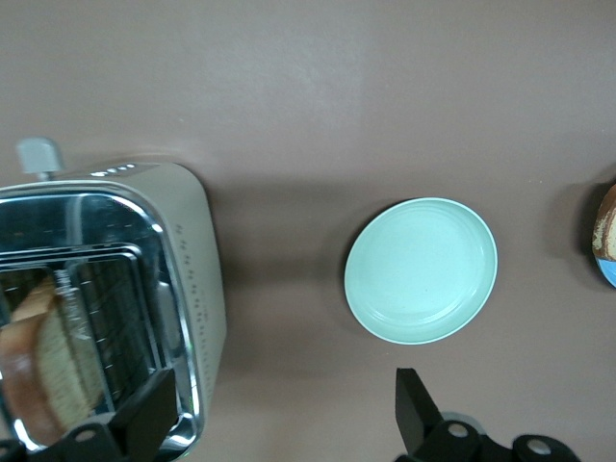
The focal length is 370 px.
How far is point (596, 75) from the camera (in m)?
0.441
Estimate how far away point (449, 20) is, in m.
0.407
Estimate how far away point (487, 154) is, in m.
0.456
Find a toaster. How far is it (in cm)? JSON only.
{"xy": [110, 262], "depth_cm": 28.2}
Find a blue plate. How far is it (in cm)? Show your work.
Location: (420, 273)
Edge pixels: (365, 327), (477, 215)
Size in pixels = √((477 - 365)² + (327 - 215)²) = 158 px
Actual size ≈ 19.9 cm
Distance = focal length · actual size / size in pixels = 370 · 19.9 / 158 = 46.6 cm
